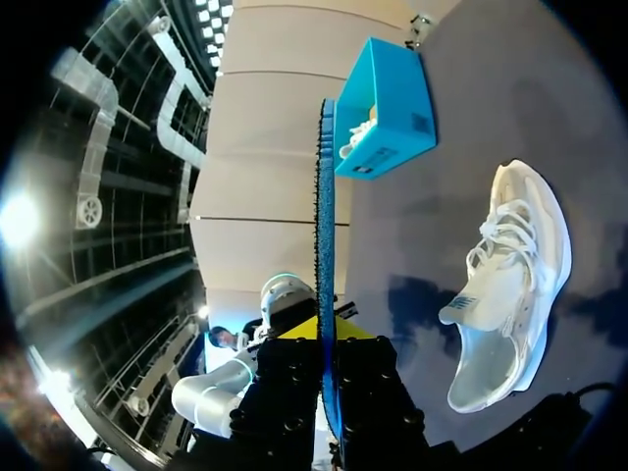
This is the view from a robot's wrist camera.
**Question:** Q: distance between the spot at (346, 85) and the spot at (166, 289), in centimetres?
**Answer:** 634.4 centimetres.

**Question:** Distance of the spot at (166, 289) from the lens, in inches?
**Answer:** 174.1 inches.

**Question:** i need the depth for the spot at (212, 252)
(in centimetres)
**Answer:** 162.9 centimetres.

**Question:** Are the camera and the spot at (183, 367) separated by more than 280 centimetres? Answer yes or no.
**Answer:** Yes.

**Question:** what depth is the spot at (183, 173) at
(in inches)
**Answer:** 190.1 inches.

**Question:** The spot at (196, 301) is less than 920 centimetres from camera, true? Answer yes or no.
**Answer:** Yes.

